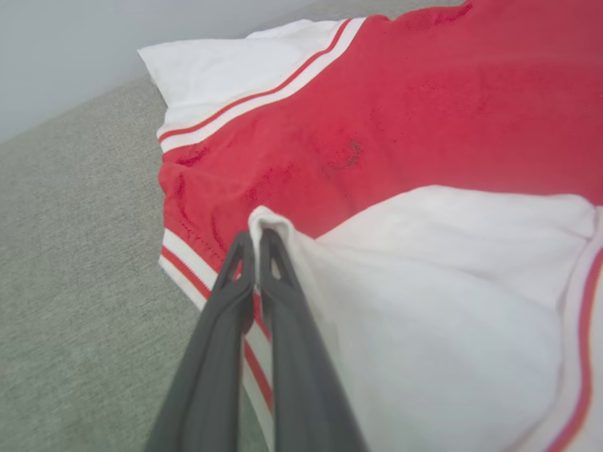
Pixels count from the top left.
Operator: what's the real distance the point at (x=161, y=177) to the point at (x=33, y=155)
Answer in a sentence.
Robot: I'd say 0.133m.
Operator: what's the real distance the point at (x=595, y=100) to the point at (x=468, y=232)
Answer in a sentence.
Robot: I'd say 0.117m.
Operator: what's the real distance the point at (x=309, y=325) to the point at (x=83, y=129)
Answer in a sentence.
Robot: I'd say 0.234m.
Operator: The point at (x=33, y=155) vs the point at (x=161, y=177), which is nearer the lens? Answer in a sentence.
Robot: The point at (x=161, y=177) is closest.
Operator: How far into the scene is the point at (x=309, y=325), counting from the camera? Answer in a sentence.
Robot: I'd say 0.071m.
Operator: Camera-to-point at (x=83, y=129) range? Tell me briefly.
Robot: Somewhere near 0.209m.
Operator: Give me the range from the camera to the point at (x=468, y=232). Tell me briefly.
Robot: Maybe 0.135m.
